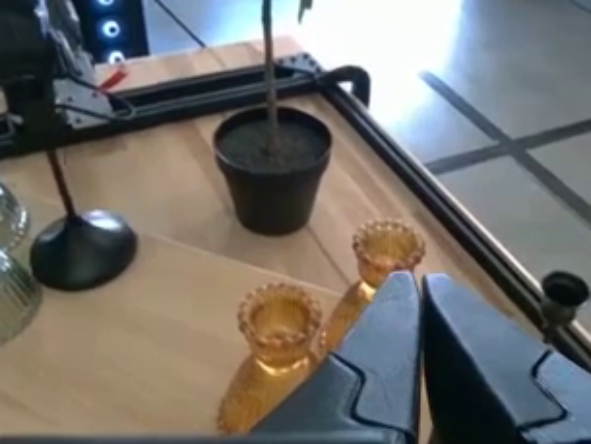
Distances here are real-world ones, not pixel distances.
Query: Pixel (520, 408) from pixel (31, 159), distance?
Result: 79.3 cm
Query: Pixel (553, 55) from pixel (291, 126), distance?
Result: 258.2 cm
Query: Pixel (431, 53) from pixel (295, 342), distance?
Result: 274.4 cm
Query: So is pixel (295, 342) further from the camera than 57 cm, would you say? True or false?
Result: false
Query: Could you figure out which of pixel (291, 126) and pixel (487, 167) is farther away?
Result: pixel (487, 167)
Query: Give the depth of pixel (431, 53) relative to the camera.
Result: 283.4 cm
